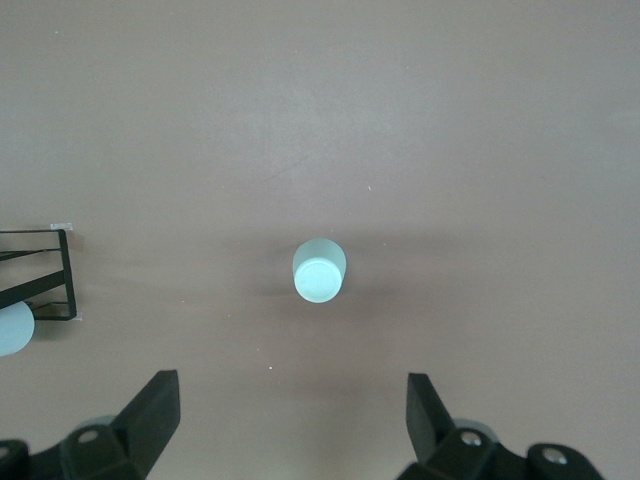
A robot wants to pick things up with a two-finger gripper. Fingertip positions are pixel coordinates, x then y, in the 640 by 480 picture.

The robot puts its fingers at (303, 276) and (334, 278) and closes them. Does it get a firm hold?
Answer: No

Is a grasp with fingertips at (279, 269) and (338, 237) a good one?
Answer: No

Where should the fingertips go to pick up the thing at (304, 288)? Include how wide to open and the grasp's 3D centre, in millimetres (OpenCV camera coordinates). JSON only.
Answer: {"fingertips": [[288, 269], [349, 272]], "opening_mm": 76, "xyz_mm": [-4, 37, 486]}

